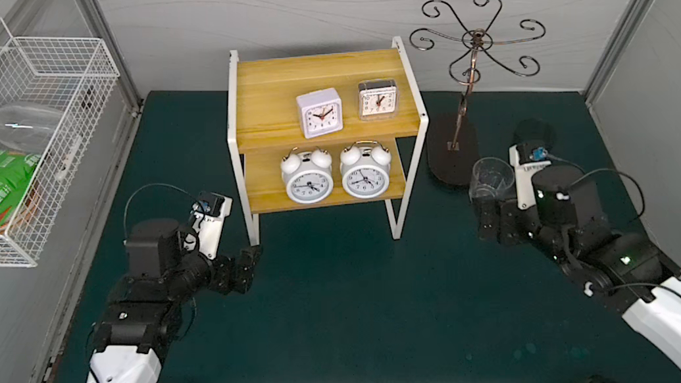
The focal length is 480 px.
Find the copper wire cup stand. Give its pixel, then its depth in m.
(453, 137), 1.092 m
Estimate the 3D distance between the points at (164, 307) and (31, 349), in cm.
45.0
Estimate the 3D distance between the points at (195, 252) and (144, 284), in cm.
11.3
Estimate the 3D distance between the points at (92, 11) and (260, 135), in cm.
58.3
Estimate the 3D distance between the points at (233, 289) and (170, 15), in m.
0.650
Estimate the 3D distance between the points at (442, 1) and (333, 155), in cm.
38.7
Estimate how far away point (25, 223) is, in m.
0.589
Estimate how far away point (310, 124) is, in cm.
70.6
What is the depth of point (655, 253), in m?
0.519
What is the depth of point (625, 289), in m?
0.497
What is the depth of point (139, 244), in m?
0.580
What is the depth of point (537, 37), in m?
0.883
